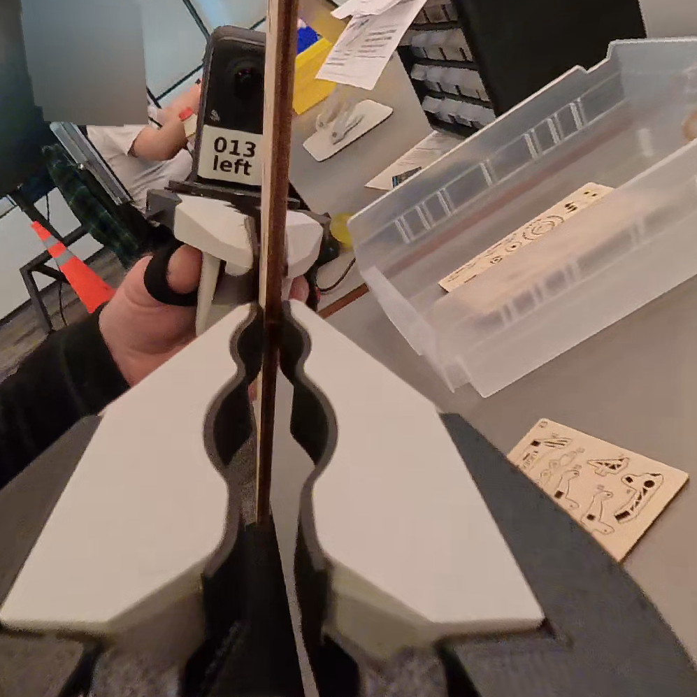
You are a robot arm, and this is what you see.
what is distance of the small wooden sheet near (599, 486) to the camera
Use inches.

About 13.4 in

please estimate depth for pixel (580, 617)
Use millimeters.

About 68 mm

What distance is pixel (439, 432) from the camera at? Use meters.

About 0.094 m

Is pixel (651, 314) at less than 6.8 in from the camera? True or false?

False

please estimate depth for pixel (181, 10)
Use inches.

About 172.8 in

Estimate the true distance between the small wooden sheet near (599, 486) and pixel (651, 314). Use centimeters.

About 14.7 cm

